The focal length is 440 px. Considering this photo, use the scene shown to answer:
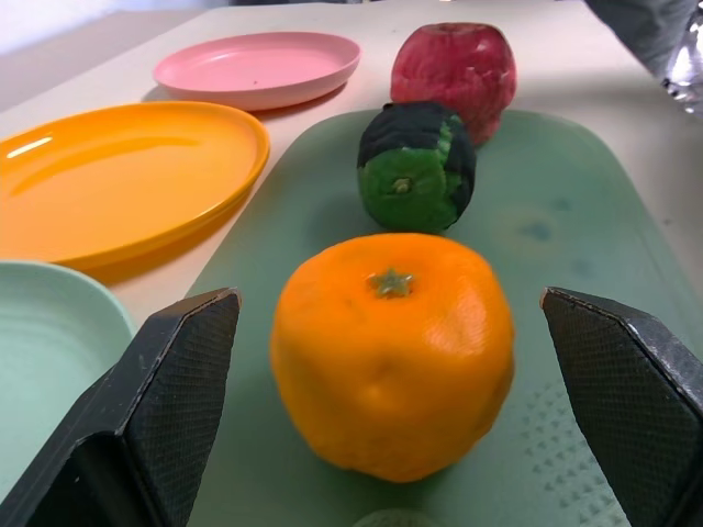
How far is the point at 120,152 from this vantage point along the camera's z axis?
31.0 centimetres

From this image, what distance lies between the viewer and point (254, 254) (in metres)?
0.216

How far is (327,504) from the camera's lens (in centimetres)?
12.4

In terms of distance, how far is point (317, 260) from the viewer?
0.128 meters

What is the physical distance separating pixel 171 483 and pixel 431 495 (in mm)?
85

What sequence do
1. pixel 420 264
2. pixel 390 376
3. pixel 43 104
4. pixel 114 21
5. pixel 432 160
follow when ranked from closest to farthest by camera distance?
pixel 390 376 < pixel 420 264 < pixel 432 160 < pixel 43 104 < pixel 114 21

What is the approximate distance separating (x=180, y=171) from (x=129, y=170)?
3.8 cm

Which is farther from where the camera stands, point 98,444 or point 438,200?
point 438,200

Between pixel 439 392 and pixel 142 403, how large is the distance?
0.063 meters

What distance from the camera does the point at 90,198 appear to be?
26.7 centimetres

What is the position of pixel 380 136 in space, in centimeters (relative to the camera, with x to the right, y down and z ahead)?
(1.3, -5.7, 19.2)

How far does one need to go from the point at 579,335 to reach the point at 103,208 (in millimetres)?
263

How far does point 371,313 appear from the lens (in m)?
0.107

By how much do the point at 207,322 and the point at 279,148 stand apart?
0.804 feet

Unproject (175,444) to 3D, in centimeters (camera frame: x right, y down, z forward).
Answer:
(-2.8, 2.8, 6.7)

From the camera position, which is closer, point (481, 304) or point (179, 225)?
point (481, 304)

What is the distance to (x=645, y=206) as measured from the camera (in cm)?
22.7

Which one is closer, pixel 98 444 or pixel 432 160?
pixel 98 444

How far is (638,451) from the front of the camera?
6.8 centimetres

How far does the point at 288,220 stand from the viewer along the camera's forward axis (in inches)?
9.30

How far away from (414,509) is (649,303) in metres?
0.129

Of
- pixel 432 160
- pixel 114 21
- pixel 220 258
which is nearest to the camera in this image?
pixel 432 160

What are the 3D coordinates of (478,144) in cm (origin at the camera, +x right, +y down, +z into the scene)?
(8.1, -7.8, 27.8)
